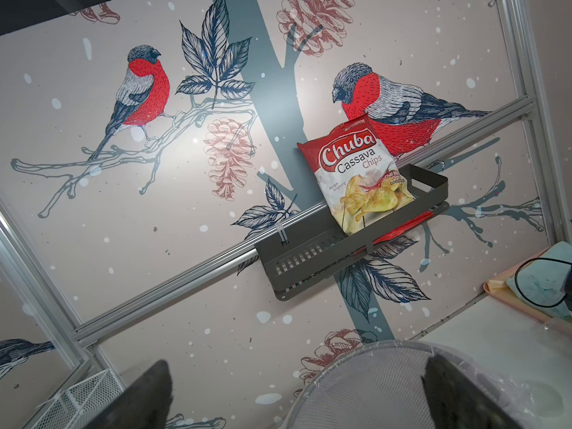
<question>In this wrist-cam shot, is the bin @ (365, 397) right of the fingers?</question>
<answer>Yes</answer>
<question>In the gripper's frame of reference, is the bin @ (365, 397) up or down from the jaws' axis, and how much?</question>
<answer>0.281 metres down</answer>
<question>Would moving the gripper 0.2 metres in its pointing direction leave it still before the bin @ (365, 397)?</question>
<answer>No</answer>
